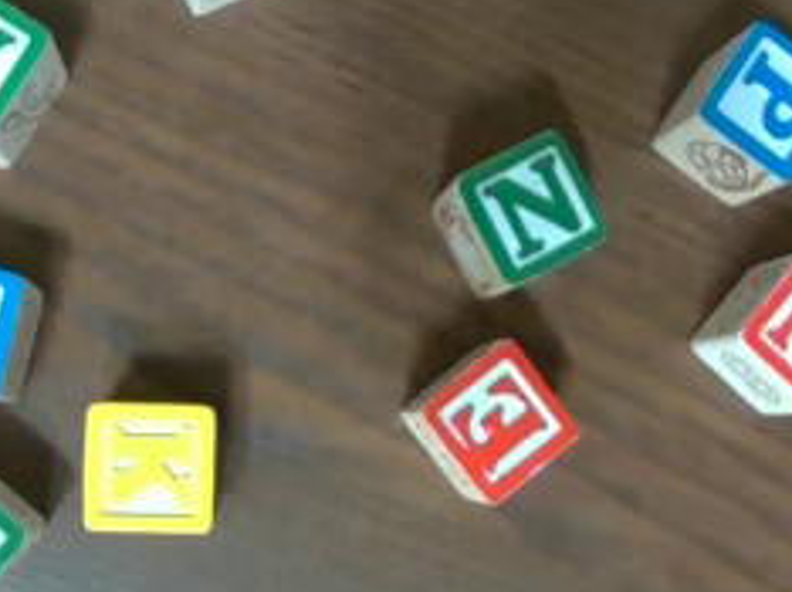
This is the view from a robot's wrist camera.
The yellow block @ (x=147, y=438) has a depth from the camera of 25.8 cm.
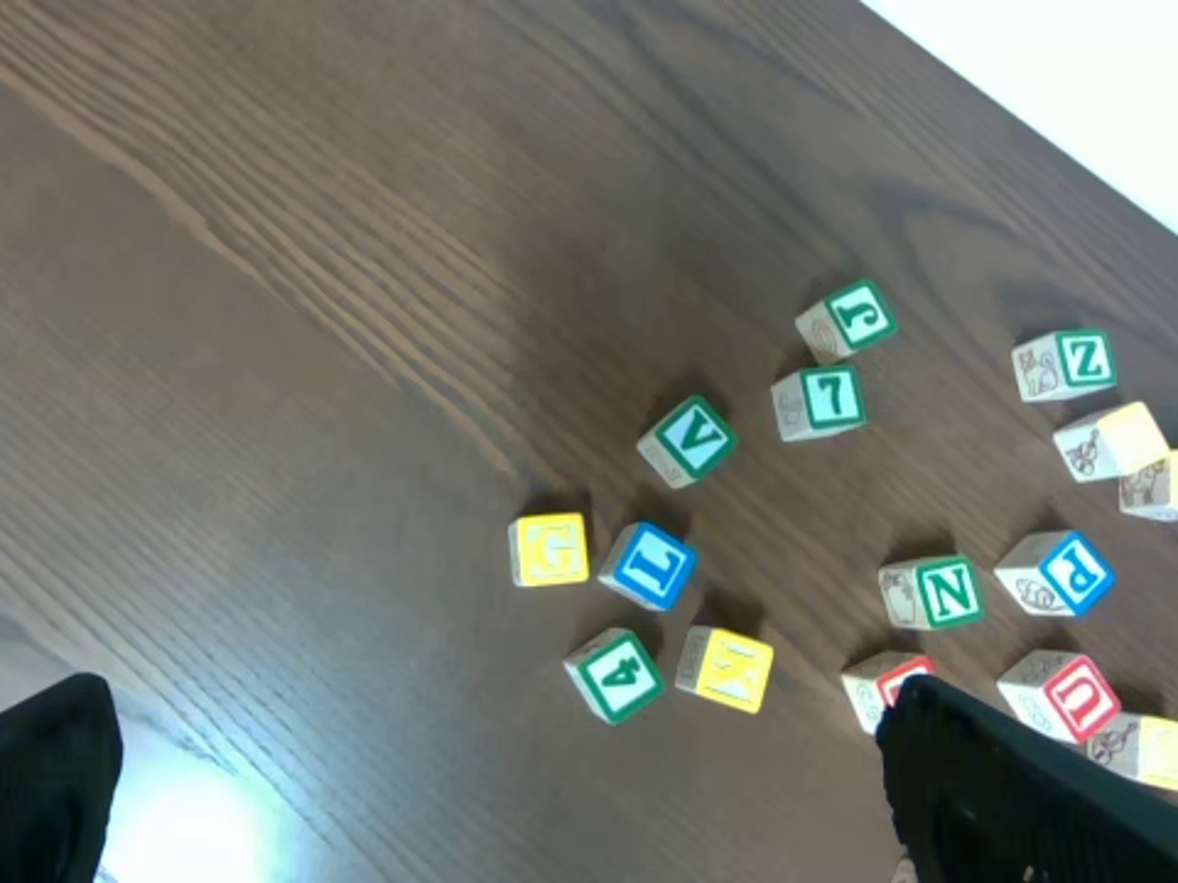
The yellow block @ (x=546, y=535) has a depth from the camera of 35.2 cm.
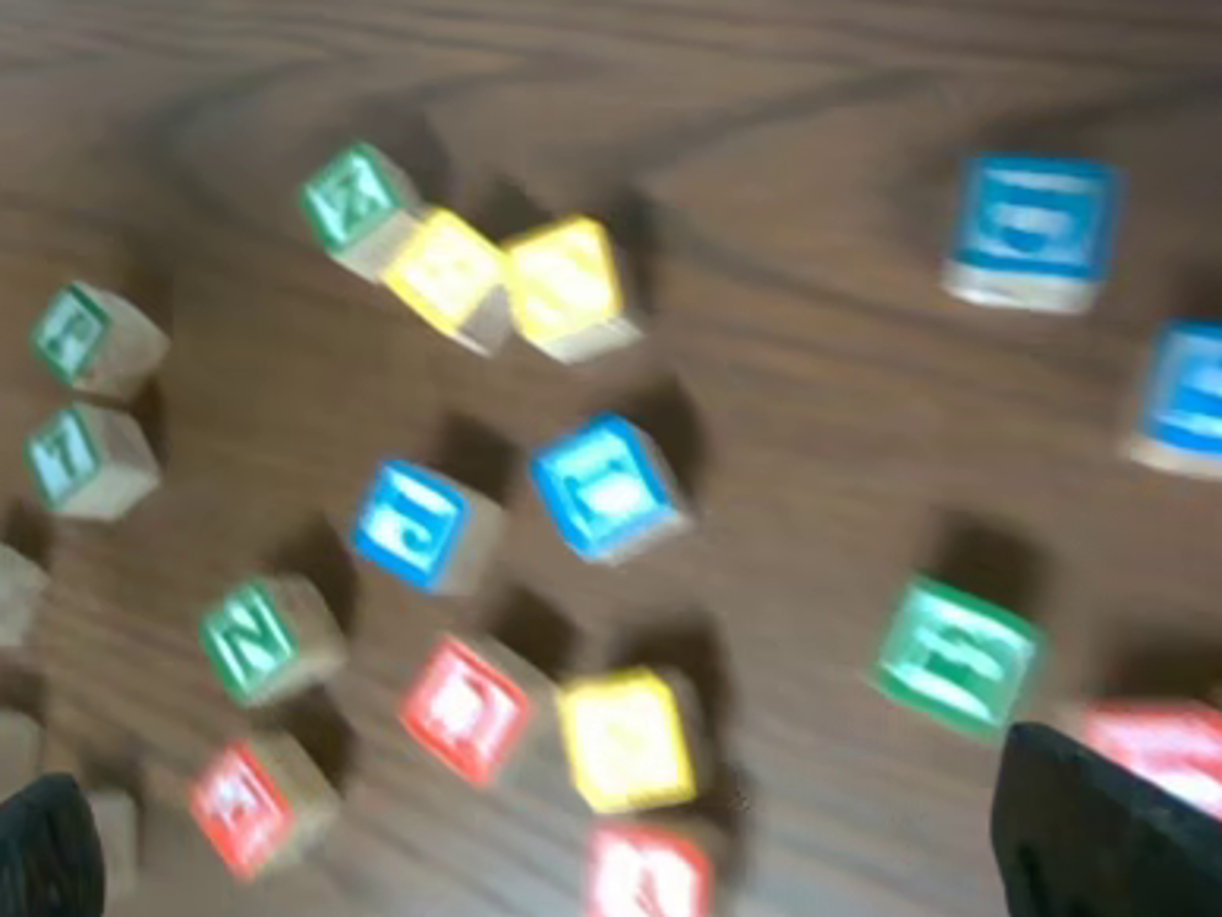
The yellow block @ (x=622, y=710) has a depth from the camera of 27.7 cm.
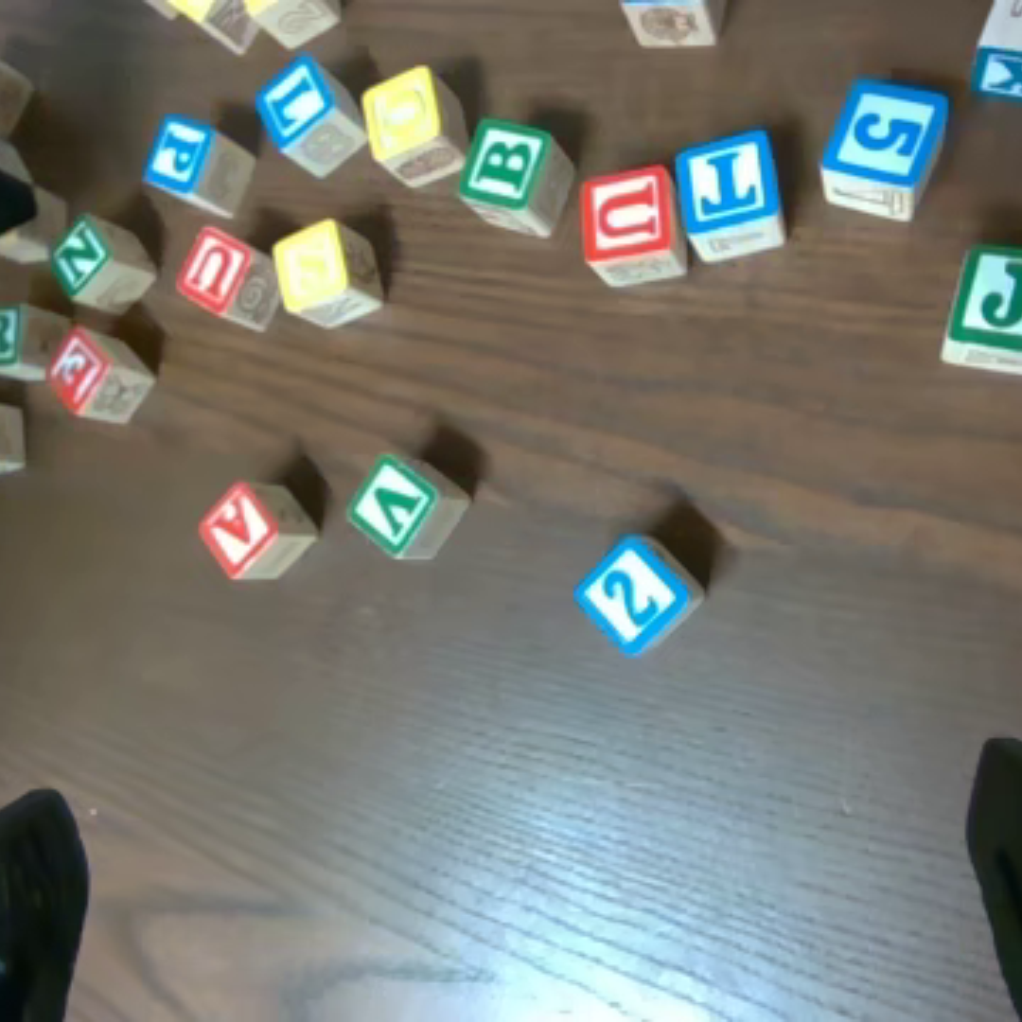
The yellow block @ (x=401, y=100) has a depth from the camera of 35.1 cm.
